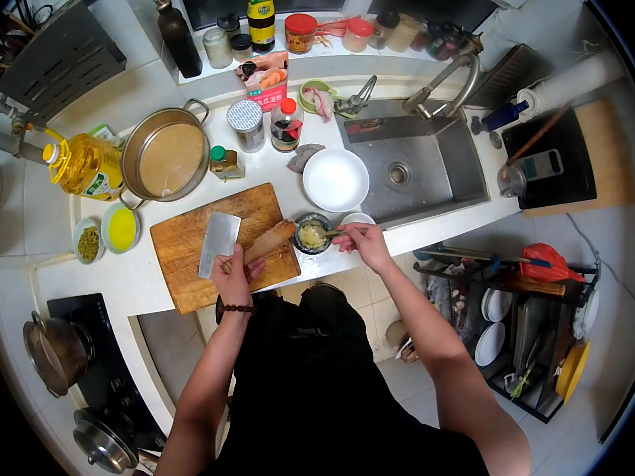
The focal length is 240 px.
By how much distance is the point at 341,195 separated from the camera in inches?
24.99

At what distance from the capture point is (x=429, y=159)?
1.007m

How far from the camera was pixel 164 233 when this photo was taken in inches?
23.69

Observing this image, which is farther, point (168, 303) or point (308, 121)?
point (308, 121)

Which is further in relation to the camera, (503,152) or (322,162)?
(503,152)

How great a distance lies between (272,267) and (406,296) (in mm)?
369

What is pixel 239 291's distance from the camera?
0.407 metres

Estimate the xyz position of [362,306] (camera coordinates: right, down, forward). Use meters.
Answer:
(0.297, 0.444, 1.524)

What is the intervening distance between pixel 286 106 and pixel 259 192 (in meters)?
0.254

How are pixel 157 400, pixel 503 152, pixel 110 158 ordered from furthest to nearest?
pixel 503 152, pixel 157 400, pixel 110 158

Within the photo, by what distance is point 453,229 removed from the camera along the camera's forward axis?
2.569 feet

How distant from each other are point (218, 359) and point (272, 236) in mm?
258

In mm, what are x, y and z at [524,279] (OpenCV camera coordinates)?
(818, 167, 688)

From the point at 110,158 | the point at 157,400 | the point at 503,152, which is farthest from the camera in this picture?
the point at 503,152

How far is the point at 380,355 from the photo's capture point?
1.491 m

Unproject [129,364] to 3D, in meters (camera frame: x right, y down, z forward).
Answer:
(-0.668, 0.468, 0.596)

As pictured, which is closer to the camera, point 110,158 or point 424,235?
point 110,158

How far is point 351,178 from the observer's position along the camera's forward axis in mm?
627

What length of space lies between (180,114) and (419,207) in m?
0.973

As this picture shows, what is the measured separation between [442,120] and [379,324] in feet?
4.238

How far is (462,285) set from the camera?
4.024 ft

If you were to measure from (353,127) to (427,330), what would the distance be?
697mm

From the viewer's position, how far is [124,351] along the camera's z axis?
59.3 centimetres
